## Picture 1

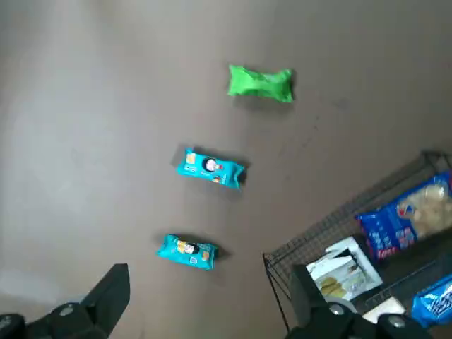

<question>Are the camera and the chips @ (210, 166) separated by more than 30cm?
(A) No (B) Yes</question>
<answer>B</answer>
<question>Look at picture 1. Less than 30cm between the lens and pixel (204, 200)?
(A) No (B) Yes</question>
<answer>A</answer>
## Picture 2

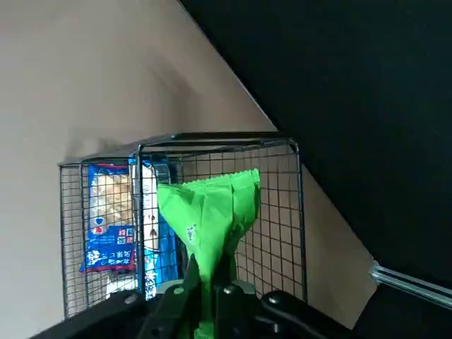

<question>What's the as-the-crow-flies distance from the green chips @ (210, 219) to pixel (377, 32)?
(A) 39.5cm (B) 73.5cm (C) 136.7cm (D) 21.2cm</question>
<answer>A</answer>
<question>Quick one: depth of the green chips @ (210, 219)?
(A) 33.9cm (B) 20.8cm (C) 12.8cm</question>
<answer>C</answer>
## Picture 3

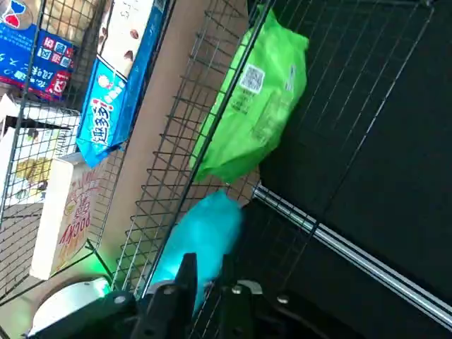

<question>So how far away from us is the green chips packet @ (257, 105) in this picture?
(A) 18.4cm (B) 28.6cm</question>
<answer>A</answer>
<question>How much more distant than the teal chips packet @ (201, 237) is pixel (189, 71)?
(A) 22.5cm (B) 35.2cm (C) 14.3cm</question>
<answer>B</answer>
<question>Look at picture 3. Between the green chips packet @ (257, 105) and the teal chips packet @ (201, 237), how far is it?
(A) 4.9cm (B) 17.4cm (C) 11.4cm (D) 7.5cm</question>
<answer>C</answer>
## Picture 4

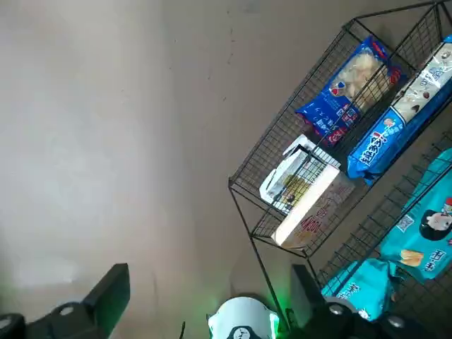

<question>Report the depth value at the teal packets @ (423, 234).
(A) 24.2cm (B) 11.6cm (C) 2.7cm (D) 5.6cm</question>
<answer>A</answer>
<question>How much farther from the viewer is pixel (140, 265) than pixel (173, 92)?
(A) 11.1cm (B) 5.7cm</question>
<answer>A</answer>
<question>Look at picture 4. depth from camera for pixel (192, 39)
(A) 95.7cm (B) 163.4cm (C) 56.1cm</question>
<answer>C</answer>
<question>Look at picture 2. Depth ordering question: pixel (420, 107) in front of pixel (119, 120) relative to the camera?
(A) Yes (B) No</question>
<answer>A</answer>
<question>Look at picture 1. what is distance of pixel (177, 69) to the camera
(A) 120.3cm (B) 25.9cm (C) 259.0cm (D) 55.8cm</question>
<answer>D</answer>
